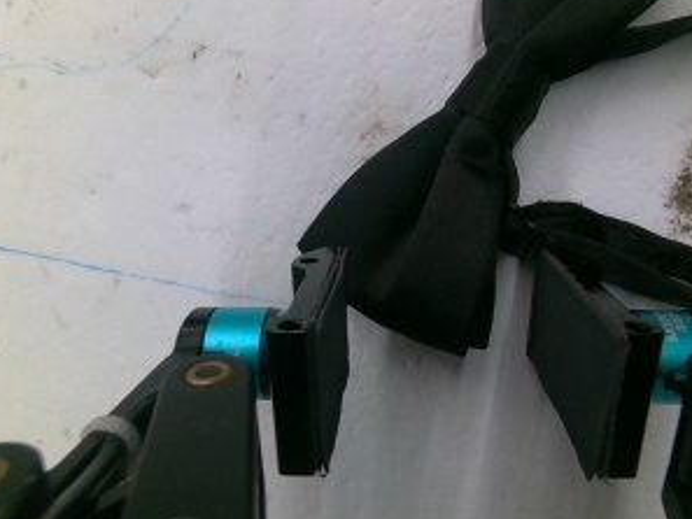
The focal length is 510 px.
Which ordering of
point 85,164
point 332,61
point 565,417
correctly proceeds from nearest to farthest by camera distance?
point 565,417, point 332,61, point 85,164

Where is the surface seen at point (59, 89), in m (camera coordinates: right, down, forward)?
(-0.082, -0.049, 0.152)

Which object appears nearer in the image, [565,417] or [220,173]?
[565,417]

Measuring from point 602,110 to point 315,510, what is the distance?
4.51 inches

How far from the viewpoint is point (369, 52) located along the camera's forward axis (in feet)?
0.41

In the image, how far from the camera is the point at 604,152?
0.348 ft

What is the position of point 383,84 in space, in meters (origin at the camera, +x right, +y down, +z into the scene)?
(0.009, -0.042, 0.123)

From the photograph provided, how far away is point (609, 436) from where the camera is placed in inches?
2.71

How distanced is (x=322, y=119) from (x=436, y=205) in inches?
1.98

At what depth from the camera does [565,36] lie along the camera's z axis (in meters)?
0.10

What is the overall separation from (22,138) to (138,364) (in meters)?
0.08

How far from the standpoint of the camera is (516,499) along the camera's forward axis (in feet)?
0.36

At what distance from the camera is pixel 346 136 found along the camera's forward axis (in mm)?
125

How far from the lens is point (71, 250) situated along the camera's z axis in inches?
5.83

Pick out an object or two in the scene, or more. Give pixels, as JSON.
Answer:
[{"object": "bow tie", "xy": [446, 233]}]

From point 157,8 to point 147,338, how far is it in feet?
0.30

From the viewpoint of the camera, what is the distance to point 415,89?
120 millimetres

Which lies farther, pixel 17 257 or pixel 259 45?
pixel 17 257
